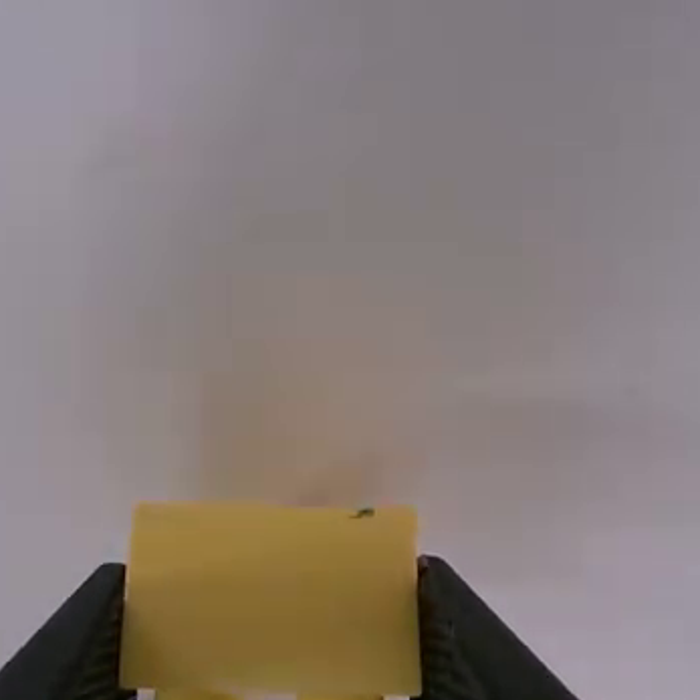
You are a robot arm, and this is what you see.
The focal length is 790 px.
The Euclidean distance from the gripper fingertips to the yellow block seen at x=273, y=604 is 0.009 m.
